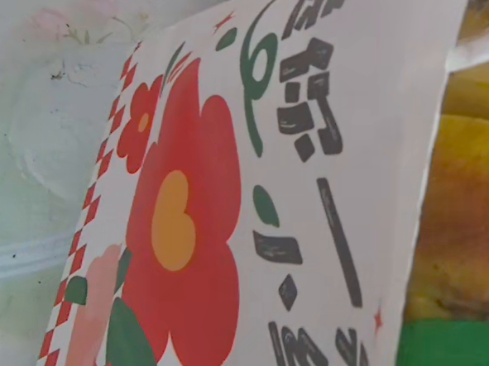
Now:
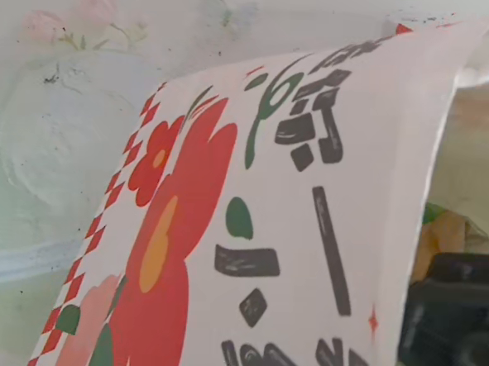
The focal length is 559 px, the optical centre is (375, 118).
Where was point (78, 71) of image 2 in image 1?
[83, 66]
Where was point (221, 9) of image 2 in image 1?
out of view
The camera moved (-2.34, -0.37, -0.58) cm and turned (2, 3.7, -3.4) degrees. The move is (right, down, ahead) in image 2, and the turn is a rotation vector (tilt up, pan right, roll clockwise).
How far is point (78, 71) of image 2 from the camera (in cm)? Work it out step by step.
Match in image 1: (83, 66)
Lens distortion: small
Without the rotation = (83, 66) rotated by (-2, -3.7, 3.4) degrees = (40, 65)
Parallax in x = 40 − 78 = -38 px
Pixels from centre = 40 − 375 = -335 px
Depth = (focal length × move right − pixels from centre × move ahead) / parallax = (559 × (-2.34) − (-335) × (-0.58)) / (-38) = (-1308.06 − 194.3) / (-38) = -1502.36 / (-38) = 39.5 cm
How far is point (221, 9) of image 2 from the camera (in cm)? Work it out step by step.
Match in image 1: out of view, so can't triangulate
Depth ≈ 44.5 cm
